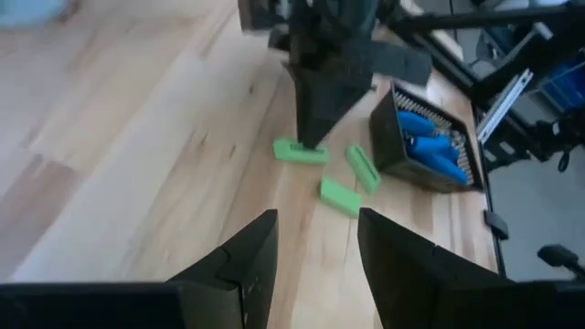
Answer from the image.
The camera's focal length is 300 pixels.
Query: How far away along the pointing direction is the green eraser near 338,196 from the gripper fingertips? Report lengths in cm. Digits only.
Result: 17.6
Query: Does the extended centerline of the gripper come within 5 cm of the green eraser near 338,196?
Result: no
